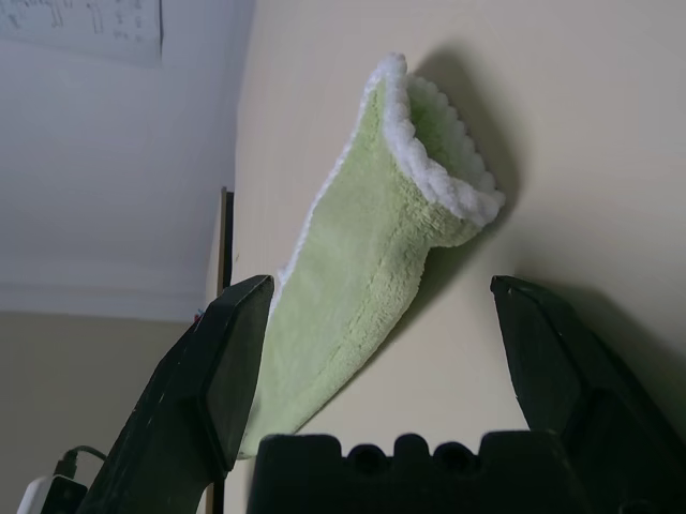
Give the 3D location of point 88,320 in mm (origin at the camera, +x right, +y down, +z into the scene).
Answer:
(-1413, 355, 2364)

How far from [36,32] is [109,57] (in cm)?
19.8

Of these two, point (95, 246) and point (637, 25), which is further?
point (95, 246)

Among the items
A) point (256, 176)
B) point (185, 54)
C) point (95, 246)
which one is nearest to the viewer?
point (256, 176)

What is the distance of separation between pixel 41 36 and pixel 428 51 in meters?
1.56

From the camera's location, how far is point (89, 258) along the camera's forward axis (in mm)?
2144

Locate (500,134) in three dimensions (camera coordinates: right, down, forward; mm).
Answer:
(55, -41, 139)

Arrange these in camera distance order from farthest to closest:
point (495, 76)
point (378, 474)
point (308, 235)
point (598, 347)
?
point (308, 235) → point (495, 76) → point (598, 347) → point (378, 474)

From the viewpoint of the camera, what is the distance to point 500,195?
134mm

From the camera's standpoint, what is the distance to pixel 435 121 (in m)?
0.17

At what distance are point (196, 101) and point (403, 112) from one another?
5.109ft

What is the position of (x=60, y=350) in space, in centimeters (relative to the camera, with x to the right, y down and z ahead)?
(-147.1, 49.2, 220.7)

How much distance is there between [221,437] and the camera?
0.08m

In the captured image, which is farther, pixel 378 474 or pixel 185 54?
pixel 185 54

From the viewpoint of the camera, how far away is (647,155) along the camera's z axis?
0.09 m

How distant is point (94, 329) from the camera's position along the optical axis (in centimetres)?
234.3

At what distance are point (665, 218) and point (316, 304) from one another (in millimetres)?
214

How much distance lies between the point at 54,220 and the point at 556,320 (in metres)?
2.27

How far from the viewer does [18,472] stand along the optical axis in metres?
1.82

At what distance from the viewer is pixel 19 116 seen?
148.7 centimetres

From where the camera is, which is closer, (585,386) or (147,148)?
(585,386)

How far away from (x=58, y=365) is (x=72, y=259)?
22.06 inches

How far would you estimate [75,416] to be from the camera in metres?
2.03
